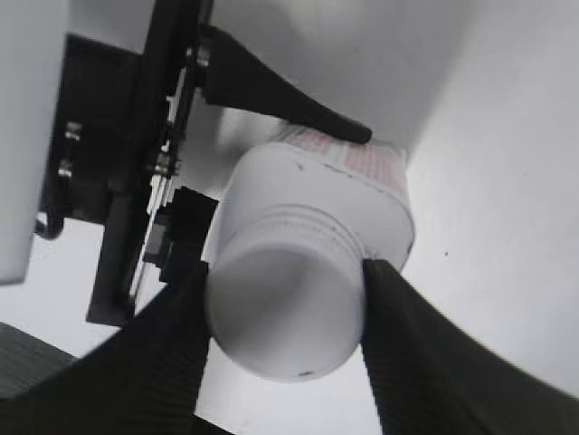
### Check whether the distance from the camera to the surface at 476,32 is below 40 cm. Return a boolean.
True

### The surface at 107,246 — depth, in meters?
About 0.174 m.

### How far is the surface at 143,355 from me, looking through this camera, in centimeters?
About 7.6 cm.

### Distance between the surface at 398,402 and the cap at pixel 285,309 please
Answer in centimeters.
About 3.2 cm.

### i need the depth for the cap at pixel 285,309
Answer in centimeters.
About 10.7 cm.

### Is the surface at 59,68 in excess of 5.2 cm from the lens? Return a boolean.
True

